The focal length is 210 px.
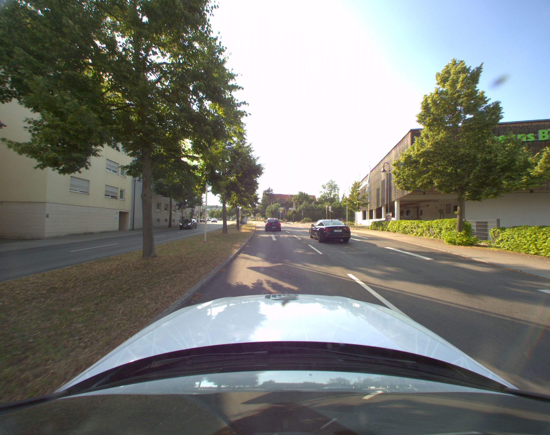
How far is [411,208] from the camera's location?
30.6 meters

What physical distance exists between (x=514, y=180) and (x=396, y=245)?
501cm

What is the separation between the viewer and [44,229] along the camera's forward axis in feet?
48.9

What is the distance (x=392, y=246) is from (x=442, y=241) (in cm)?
390

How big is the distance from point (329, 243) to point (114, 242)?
14.2m

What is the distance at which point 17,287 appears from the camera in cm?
422

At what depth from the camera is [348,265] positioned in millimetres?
6467

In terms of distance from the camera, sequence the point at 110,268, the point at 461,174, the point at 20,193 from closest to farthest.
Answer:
1. the point at 110,268
2. the point at 461,174
3. the point at 20,193

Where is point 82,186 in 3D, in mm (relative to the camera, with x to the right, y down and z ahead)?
(-17243, -2573, 18018)

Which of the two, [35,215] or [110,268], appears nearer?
[110,268]

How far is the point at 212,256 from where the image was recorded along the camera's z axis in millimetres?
7400

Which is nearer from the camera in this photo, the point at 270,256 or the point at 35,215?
the point at 270,256

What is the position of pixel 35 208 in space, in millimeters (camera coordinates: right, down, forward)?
(-17565, -538, 14878)

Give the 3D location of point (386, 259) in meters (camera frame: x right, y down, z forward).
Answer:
(3.90, 1.53, 7.46)

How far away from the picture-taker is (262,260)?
7.46 metres

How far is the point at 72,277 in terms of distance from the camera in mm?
4795

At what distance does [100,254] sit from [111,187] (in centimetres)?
1641

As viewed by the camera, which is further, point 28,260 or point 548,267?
point 28,260

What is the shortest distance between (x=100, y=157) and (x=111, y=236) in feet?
58.7

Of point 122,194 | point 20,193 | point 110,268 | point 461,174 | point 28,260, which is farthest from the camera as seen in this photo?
point 122,194

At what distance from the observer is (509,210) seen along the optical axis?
1956 cm

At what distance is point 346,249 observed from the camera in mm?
9641

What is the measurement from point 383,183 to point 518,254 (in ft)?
63.9
